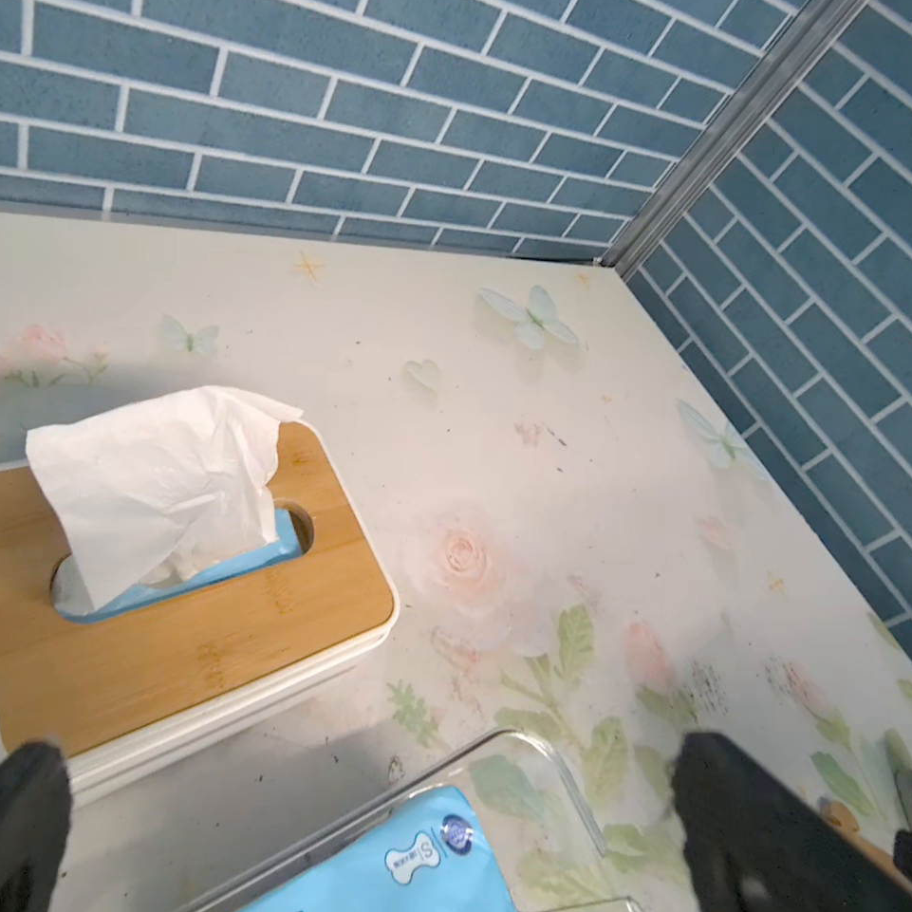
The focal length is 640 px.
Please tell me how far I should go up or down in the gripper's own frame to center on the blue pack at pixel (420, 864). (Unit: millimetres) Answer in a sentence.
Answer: Seen from the wrist camera, the blue pack at pixel (420, 864) sits off the gripper axis vertically, at 182 mm down.
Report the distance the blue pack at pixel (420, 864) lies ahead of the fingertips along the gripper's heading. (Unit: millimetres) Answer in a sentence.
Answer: The axial distance from the jaws to the blue pack at pixel (420, 864) is 82 mm.
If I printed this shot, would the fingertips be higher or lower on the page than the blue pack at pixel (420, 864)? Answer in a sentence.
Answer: The fingertips are higher in the shot.
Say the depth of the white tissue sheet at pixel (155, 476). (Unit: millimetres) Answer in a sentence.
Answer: Along the camera's viewing axis, the white tissue sheet at pixel (155, 476) is 222 mm out.
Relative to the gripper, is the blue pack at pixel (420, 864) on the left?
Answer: no
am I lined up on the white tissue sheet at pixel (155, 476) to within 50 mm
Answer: no
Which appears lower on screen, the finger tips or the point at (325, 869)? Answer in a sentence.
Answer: The point at (325, 869) is lower in the picture.
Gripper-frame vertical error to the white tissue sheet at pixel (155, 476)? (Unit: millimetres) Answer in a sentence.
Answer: In the gripper's own frame, the vertical correction needed to align with the white tissue sheet at pixel (155, 476) is 39 mm down.
